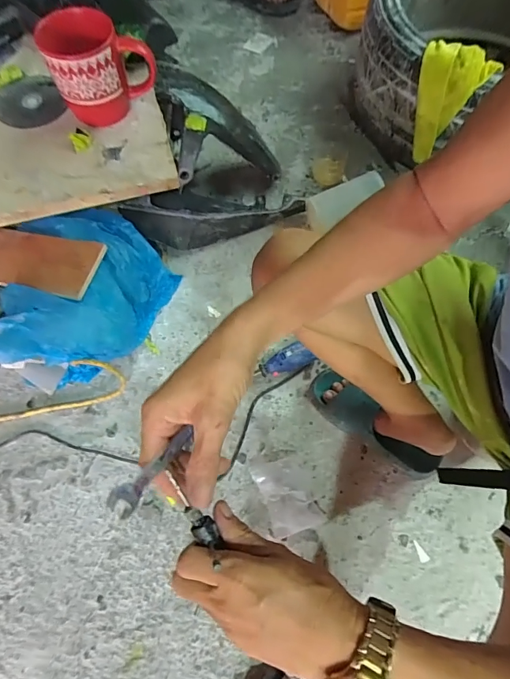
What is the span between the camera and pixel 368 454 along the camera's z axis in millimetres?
754

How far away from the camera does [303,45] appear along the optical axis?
124.1 centimetres

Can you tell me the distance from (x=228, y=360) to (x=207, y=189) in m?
0.830

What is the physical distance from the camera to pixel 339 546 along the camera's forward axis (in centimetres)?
69.5

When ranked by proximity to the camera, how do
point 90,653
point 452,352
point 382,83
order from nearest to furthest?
point 452,352
point 90,653
point 382,83

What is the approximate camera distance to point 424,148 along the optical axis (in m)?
0.896

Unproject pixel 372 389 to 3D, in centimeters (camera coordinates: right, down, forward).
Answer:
(17.0, 7.1, 58.0)

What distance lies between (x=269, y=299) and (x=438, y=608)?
0.652m

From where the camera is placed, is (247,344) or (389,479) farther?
(389,479)

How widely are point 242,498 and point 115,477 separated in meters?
0.238

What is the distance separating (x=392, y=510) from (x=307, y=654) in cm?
52.3

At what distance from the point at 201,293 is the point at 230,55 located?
82.1cm

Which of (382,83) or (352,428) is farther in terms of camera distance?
(382,83)

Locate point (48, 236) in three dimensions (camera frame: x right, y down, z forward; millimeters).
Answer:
(-399, -198, 796)

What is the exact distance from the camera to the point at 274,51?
1.227 metres

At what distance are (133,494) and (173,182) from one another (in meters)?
0.415

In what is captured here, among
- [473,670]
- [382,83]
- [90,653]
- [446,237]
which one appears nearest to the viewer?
[473,670]

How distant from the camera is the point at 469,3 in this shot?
115.5cm

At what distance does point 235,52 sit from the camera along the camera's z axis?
1233 mm

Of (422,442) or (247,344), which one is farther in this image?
(422,442)

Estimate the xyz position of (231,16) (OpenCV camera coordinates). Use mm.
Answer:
(-72, -1004, 1283)

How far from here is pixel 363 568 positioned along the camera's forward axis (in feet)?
2.234

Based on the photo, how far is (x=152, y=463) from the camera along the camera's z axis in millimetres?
295
